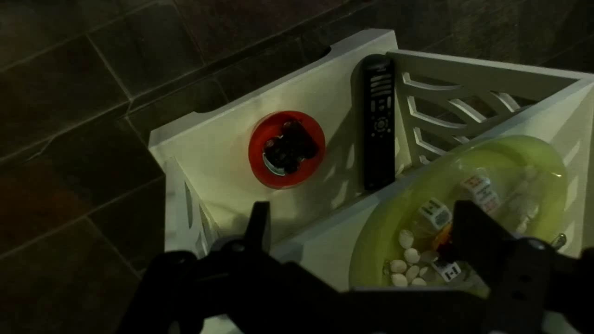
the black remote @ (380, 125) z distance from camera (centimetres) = 55.1
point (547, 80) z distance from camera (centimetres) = 31.5
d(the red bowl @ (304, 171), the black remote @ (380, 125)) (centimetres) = 14.8
